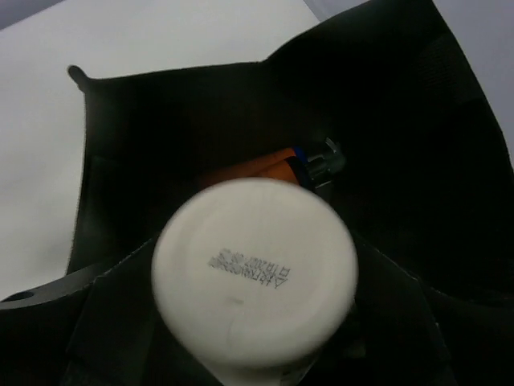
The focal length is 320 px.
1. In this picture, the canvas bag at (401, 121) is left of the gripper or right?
right
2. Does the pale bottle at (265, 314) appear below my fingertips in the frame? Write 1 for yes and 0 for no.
1
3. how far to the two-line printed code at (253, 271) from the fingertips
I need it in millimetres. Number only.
47
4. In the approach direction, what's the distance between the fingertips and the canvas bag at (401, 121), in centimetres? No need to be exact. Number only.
8
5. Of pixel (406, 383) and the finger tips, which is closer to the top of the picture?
the finger tips
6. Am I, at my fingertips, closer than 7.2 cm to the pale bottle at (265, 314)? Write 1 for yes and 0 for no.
1
